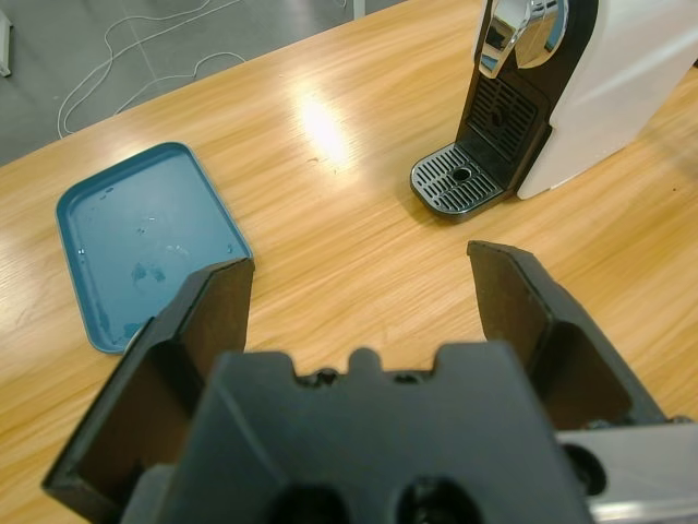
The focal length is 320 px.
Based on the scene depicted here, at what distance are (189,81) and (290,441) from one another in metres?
2.053

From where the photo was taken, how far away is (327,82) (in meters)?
0.456

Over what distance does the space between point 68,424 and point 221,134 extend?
35.8 cm

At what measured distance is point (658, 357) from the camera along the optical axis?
0.926ft

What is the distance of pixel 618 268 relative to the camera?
0.319 m

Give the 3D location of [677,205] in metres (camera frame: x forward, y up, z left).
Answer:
(0.347, 0.085, -0.353)

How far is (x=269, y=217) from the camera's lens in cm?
36.5

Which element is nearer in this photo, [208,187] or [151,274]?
[151,274]

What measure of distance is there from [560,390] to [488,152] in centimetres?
30.6

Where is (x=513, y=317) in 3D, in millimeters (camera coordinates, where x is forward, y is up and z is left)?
(94, -10, -45)

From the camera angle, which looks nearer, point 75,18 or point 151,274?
point 151,274

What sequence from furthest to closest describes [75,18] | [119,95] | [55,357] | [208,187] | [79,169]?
[75,18]
[119,95]
[79,169]
[208,187]
[55,357]

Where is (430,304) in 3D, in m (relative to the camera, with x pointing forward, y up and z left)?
(0.314, -0.020, -0.072)

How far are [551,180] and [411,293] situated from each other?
0.195m

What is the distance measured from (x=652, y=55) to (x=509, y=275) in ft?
0.955

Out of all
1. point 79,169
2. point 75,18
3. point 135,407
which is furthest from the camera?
point 75,18

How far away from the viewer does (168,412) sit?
0.076 metres

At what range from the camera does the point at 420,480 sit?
0.041 m

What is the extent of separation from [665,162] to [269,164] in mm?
472

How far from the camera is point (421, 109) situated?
0.425m

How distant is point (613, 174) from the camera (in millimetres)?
368

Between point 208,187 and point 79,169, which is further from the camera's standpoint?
point 79,169

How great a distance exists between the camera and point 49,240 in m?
0.365
